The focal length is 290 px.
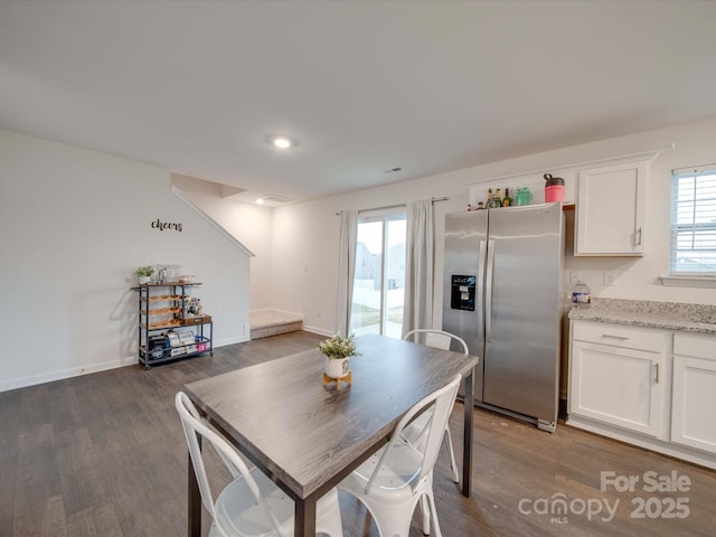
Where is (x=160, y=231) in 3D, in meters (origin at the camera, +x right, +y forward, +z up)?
(-2.61, 3.88, 0.50)

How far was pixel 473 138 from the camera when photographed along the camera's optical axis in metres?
2.76

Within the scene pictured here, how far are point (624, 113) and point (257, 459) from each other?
10.7 feet

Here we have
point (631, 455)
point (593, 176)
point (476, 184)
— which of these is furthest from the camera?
point (476, 184)

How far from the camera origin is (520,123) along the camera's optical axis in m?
2.46

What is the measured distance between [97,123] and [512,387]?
4.44 metres

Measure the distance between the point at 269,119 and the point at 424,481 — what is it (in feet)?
8.92

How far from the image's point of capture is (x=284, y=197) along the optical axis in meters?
5.34

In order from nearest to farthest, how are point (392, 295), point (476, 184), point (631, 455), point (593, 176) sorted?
1. point (631, 455)
2. point (593, 176)
3. point (476, 184)
4. point (392, 295)

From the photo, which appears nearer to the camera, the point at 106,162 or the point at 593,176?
the point at 593,176

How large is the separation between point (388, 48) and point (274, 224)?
509 cm

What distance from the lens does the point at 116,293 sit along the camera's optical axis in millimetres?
3557

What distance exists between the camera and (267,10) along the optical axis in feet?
4.72

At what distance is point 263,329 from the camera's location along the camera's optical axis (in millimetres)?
5043

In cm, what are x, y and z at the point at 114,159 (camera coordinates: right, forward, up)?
(-291, 350, 130)

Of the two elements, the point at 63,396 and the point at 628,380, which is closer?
the point at 628,380

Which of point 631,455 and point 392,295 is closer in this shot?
point 631,455

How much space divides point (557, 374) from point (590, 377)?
242 mm

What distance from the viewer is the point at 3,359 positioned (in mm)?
2879

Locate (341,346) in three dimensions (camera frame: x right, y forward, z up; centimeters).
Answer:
(-8, 138, -37)

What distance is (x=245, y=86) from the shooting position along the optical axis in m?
2.06

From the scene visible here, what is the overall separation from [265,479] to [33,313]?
11.4 feet

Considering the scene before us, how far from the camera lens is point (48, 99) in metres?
2.28
